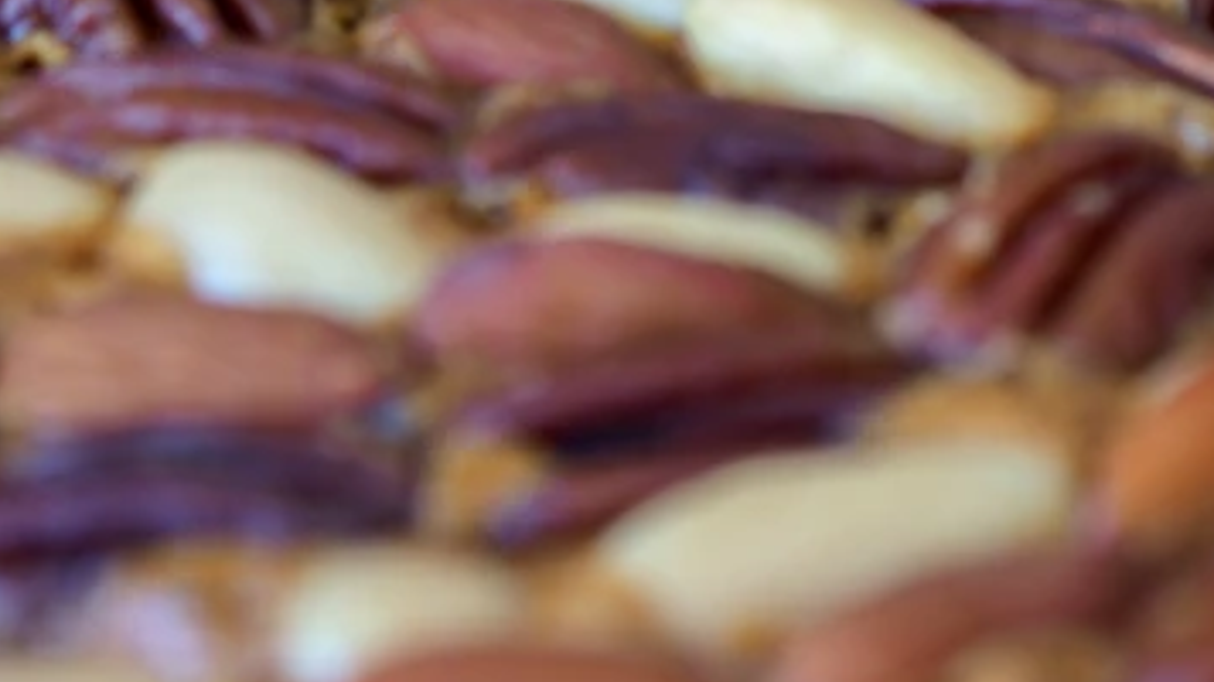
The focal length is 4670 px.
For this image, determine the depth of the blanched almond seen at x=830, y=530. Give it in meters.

Roughly 0.248m.

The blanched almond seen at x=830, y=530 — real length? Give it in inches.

1.0in end to end.

